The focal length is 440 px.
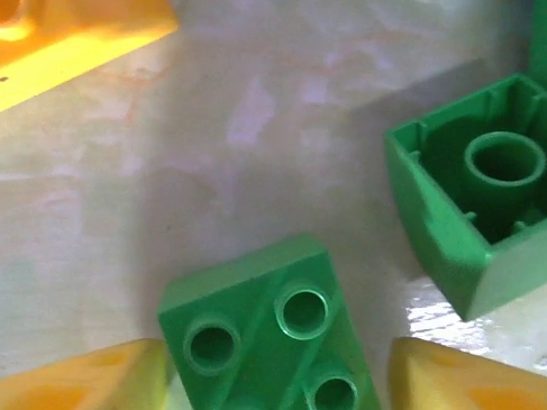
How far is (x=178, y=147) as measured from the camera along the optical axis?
91 millimetres

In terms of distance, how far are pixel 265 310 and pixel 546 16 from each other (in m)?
0.082

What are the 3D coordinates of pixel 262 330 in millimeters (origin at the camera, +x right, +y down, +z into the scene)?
(-2, 22, 77)

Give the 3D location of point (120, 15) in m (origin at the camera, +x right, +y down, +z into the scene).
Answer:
(-0.024, -0.030, 0.069)

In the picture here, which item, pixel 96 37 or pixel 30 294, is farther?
pixel 30 294

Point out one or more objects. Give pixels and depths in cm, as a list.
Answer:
- green lego [272, 363]: 7.7 cm

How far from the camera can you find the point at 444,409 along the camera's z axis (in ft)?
0.224

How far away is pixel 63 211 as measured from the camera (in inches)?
3.52

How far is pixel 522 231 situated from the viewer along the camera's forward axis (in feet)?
0.231

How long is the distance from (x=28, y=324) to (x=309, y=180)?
66 millimetres

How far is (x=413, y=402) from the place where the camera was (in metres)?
0.081

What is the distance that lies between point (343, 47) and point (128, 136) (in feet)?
0.159

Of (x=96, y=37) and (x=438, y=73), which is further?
(x=438, y=73)

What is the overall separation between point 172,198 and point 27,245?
31mm

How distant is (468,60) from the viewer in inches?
3.80

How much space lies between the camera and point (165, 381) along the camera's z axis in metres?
0.088

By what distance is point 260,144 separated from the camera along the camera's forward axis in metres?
0.093
